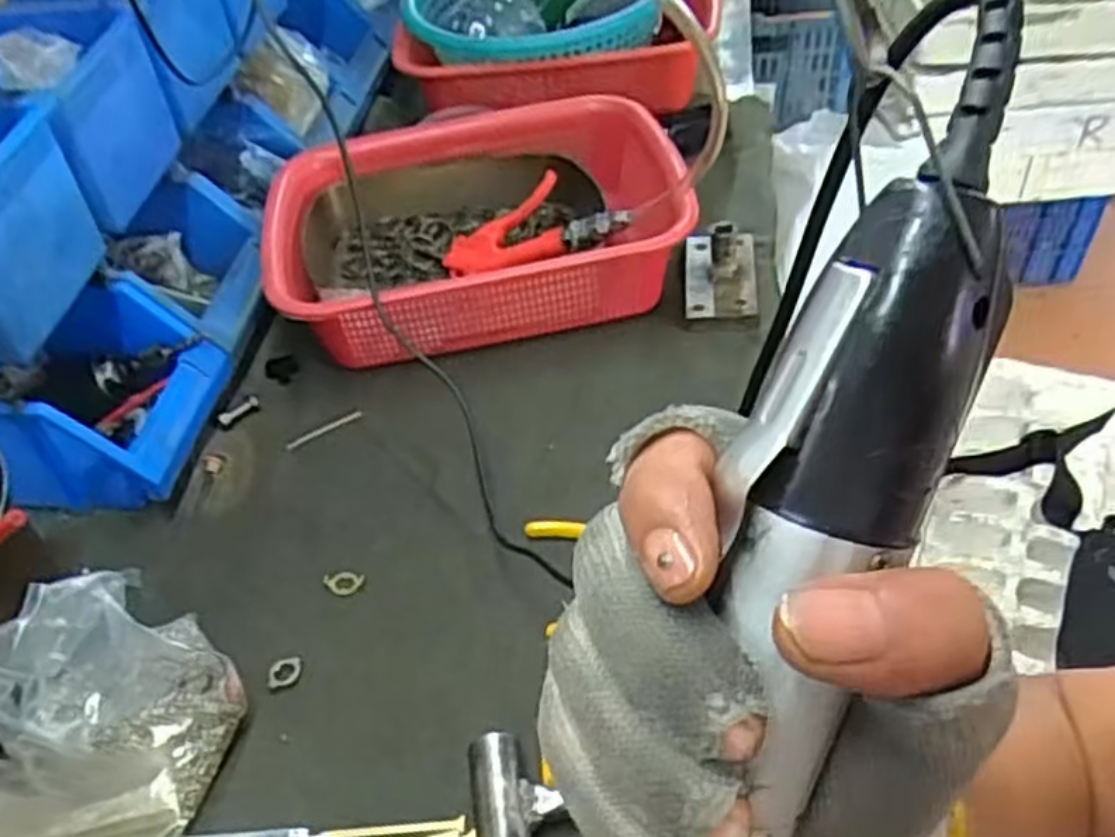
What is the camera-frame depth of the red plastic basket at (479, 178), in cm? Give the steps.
Edge pixels: (261, 276), (697, 191)
Real size across the view ≈ 40.2 cm
Apparent size = sqrt((697 - 261)^2 + (276 - 191)^2) = 444 px
Focal length ≈ 950 px
Distance from the camera = focal length * real size / apparent size = 950 * 40.2 / 444 = 86.0 cm
